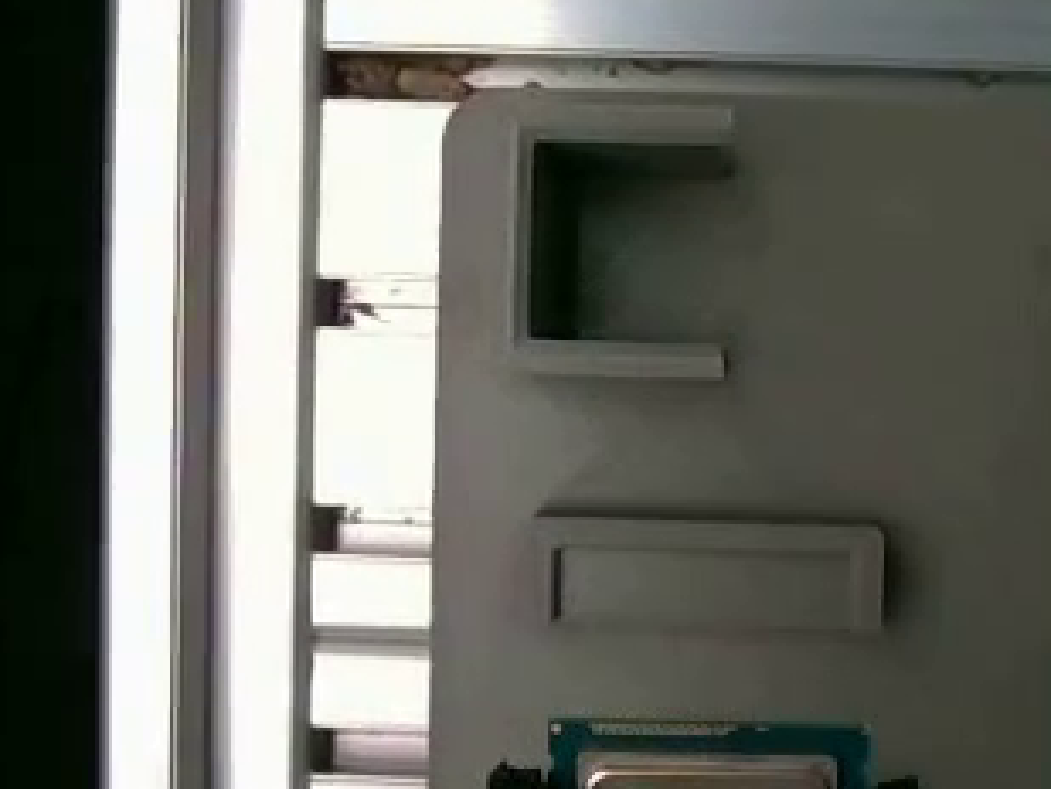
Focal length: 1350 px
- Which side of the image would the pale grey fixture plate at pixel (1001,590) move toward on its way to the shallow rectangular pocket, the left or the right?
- left
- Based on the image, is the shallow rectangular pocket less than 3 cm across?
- yes
